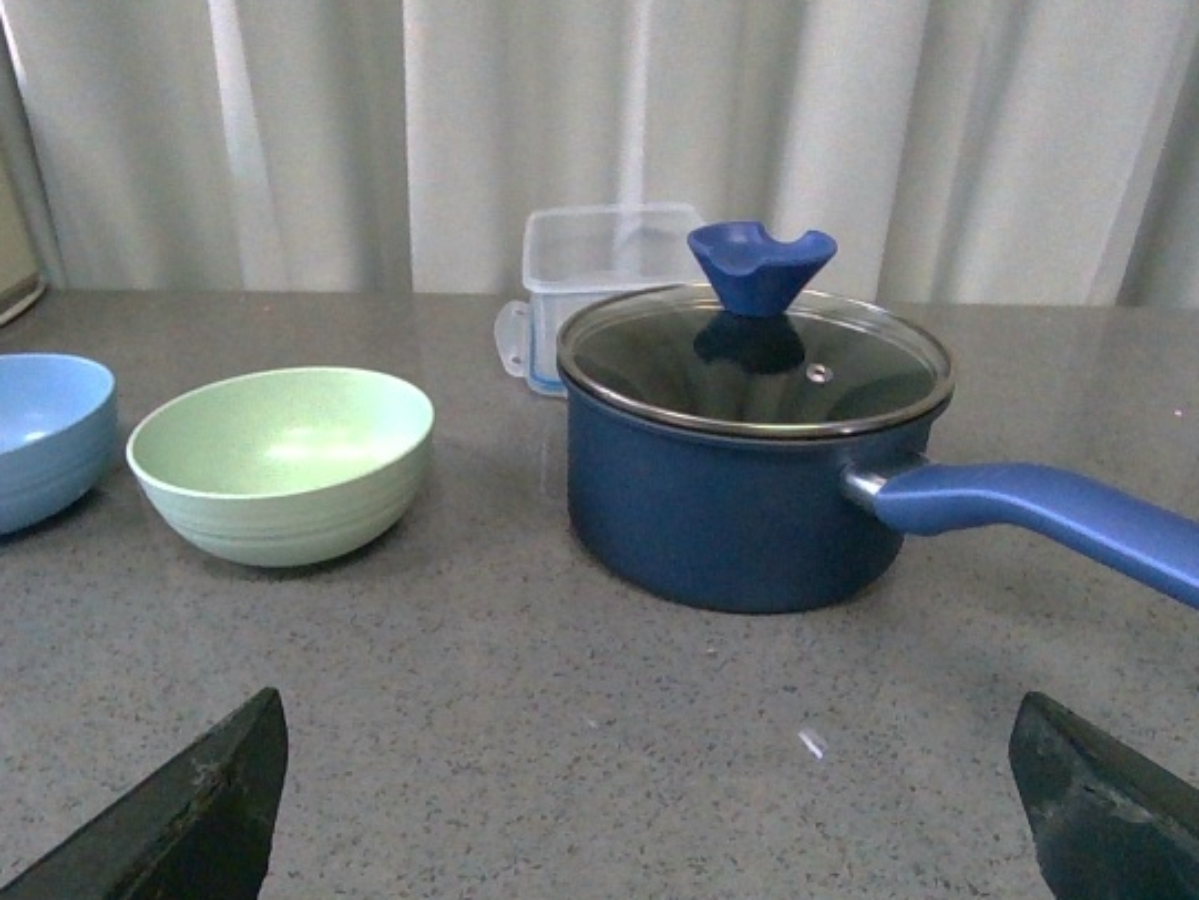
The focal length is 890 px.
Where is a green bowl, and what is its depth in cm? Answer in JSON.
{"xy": [284, 466], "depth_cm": 45.4}
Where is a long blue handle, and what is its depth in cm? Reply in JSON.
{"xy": [1191, 561], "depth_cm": 23.8}
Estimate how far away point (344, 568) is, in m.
0.401
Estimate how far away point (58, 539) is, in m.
0.422
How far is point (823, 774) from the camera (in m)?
0.295
